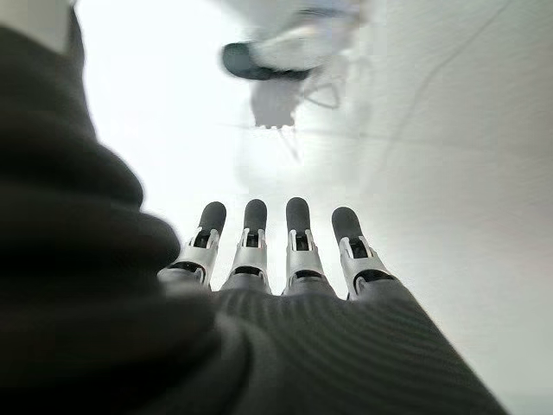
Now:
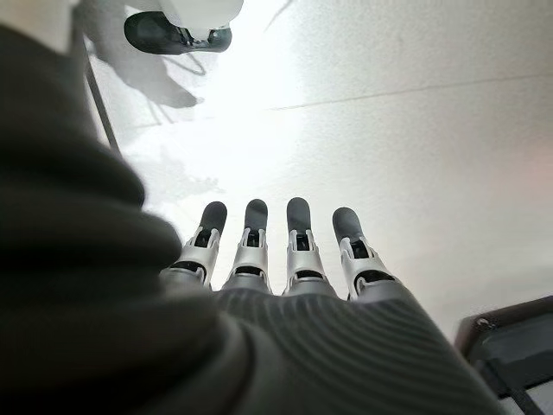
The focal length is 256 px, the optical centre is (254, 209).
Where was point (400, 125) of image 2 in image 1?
[333, 170]
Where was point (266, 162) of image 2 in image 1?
[179, 170]
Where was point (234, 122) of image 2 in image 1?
[151, 121]
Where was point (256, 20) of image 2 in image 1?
[186, 26]
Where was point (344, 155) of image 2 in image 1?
[264, 186]
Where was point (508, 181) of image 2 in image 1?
[478, 279]
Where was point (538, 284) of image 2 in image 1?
out of view
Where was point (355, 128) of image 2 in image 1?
[280, 160]
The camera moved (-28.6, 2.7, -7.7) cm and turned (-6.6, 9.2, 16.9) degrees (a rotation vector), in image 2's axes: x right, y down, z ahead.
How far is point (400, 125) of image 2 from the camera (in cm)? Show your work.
Same point in image 1: (333, 170)
Lens distortion: small
Corrected for the turn = (333, 170) rotated by (6.6, -9.2, -16.9) degrees = (273, 126)
Parallax in x = 273 - 400 = -127 px
Pixels from centre = 273 - 254 = 19 px
Depth = (focal length × move right - pixels from centre × move ahead) / parallax = (256 × (-28.6) - 19 × (-7.7)) / (-127) = (-7321.6 - (-146.3)) / (-127) = -7175.3 / (-127) = 56.5 cm
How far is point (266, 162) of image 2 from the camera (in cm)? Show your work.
Same point in image 1: (179, 170)
Lens distortion: small
Corrected for the turn = (179, 170) rotated by (6.6, -9.2, -16.9) degrees = (117, 168)
Parallax in x = 117 - 266 = -149 px
Pixels from centre = 117 - 254 = -137 px
Depth = (focal length × move right - pixels from centre × move ahead) / parallax = (256 × (-28.6) - (-137) × (-7.7)) / (-149) = (-7321.6 - 1054.9) / (-149) = -8376.5 / (-149) = 56.2 cm
